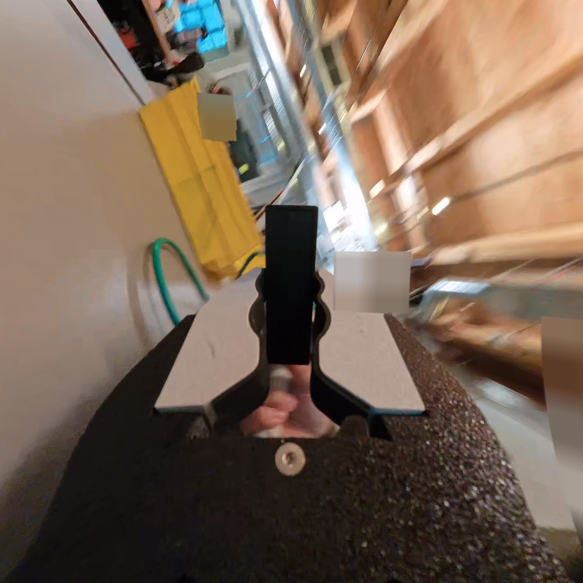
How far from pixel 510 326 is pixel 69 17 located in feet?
13.720

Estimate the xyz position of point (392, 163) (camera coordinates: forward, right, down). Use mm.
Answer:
(4091, 1684, -2141)

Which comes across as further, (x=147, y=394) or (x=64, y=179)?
(x=64, y=179)

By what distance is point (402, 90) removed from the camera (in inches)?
130.03

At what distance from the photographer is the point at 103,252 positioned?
146mm

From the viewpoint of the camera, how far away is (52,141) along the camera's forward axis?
0.465 ft

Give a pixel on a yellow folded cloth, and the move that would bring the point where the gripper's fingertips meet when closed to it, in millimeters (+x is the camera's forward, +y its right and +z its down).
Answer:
(202,195), offset (236, -138, -138)

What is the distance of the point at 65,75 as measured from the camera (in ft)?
0.625

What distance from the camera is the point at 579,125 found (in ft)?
6.190

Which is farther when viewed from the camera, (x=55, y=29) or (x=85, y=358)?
(x=55, y=29)

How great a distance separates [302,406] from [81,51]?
16.30 inches

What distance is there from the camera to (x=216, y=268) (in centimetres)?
41.4

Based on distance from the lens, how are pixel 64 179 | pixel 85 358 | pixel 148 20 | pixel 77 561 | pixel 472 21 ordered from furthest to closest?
1. pixel 472 21
2. pixel 148 20
3. pixel 64 179
4. pixel 85 358
5. pixel 77 561

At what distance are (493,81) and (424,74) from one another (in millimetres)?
937

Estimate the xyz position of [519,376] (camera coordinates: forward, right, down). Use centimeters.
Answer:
(314.6, 293.9, 109.9)

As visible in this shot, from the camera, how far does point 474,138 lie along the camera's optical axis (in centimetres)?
266.5

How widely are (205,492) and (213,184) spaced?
1.323 ft

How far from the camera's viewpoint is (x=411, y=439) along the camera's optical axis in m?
0.056
